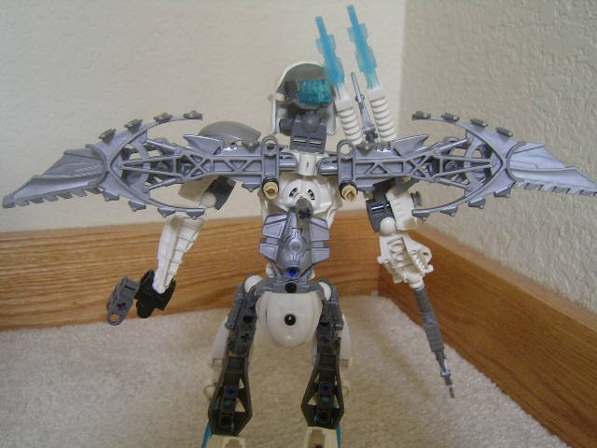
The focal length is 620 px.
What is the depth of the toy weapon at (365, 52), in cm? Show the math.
Edge pixels: (350, 4), (373, 87)
True size ~ 4.2 cm
Size in the image = sqrt((373 - 350)**2 + (87 - 4)**2) = 86 px
Depth = focal length * true size / size in the image = 620 * 4.2 / 86 = 30.3 cm
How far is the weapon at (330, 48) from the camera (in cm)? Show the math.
Edge pixels: (318, 16), (339, 89)
True size ~ 3.7 cm
Size in the image = sqrt((339 - 318)**2 + (89 - 16)**2) = 76 px
Depth = focal length * true size / size in the image = 620 * 3.7 / 76 = 30.2 cm
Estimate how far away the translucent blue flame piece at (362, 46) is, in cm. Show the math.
Edge pixels: (350, 5), (374, 88)
True size ~ 4.2 cm
Size in the image = sqrt((374 - 350)**2 + (88 - 5)**2) = 86 px
Depth = focal length * true size / size in the image = 620 * 4.2 / 86 = 30.3 cm
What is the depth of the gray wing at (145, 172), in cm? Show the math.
Edge pixels: (2, 205), (294, 159)
True size ~ 14.0 cm
Size in the image = sqrt((294 - 2)**2 + (205 - 159)**2) = 296 px
Depth = focal length * true size / size in the image = 620 * 14.0 / 296 = 29.3 cm
